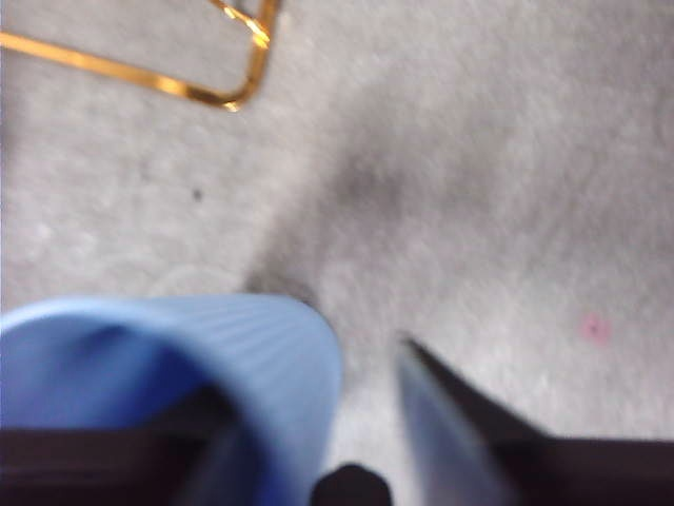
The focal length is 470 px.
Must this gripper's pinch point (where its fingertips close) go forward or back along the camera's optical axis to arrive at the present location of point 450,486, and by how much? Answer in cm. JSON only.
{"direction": "back", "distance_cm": 3.3}

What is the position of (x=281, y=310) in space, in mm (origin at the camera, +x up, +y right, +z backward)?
(-21, -22, -165)

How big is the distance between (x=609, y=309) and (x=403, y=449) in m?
0.093

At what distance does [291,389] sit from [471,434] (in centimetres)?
5.5

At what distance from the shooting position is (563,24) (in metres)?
0.166

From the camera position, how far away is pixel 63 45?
0.668 feet

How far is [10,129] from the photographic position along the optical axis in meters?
0.212

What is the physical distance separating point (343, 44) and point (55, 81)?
127 mm

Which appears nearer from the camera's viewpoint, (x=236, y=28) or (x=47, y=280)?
(x=236, y=28)

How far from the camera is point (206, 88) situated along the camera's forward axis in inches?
7.58

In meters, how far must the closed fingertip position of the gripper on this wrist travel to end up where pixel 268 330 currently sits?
0.025

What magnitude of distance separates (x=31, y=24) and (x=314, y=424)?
0.212m

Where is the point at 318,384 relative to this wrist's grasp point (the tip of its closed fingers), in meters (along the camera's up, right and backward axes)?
(-0.013, -0.010, -0.030)

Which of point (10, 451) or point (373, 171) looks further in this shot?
point (373, 171)

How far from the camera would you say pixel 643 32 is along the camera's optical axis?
16.2cm

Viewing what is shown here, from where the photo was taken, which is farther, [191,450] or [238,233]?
[238,233]

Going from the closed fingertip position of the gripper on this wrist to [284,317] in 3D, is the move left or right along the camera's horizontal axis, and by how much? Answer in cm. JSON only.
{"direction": "left", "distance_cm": 2.1}

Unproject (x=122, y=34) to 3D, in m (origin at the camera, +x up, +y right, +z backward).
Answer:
(0.090, -0.092, -0.198)

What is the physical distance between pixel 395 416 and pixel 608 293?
0.298 feet

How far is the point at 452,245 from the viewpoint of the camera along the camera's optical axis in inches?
7.03

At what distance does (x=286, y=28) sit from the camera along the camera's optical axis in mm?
185

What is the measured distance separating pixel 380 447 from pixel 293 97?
14.3 cm

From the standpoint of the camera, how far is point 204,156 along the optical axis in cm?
19.5

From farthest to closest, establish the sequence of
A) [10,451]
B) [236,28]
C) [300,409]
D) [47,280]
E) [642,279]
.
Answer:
[47,280], [236,28], [642,279], [300,409], [10,451]

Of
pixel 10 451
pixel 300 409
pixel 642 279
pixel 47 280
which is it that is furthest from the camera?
pixel 47 280

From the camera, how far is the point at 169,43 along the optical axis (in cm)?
19.4

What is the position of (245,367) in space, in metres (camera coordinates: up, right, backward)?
(-0.025, -0.022, -0.103)
